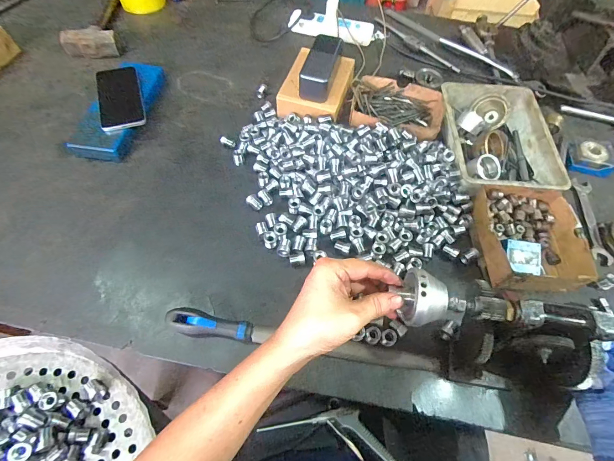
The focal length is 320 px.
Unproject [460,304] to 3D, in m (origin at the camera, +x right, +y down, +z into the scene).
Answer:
(0.143, 0.068, 0.296)

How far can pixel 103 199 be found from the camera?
1.750 ft

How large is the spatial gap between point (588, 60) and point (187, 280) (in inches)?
36.63

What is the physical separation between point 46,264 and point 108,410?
0.755 ft

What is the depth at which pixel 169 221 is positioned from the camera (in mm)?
526

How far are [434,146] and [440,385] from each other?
0.40 m

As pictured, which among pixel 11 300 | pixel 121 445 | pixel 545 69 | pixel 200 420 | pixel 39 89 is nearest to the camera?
pixel 200 420

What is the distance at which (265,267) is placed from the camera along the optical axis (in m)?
0.48

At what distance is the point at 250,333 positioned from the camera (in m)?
0.42

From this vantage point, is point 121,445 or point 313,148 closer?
point 121,445

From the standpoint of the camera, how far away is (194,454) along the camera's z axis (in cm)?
25.5

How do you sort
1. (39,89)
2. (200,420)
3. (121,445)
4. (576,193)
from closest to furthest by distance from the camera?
1. (200,420)
2. (121,445)
3. (576,193)
4. (39,89)

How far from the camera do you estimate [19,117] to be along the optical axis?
2.062ft

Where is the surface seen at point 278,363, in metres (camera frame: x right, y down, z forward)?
(-0.024, 0.113, 0.270)

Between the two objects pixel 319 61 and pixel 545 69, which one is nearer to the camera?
pixel 319 61

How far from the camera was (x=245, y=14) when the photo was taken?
2.836ft

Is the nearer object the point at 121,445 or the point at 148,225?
the point at 121,445

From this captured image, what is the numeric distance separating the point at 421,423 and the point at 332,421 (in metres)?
0.14

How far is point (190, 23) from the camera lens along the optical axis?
83.1cm

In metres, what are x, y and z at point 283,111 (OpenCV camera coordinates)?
(-0.047, -0.232, 0.622)

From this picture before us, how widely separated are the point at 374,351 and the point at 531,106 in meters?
0.55

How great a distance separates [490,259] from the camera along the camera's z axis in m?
0.49

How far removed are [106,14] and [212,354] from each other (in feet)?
3.04
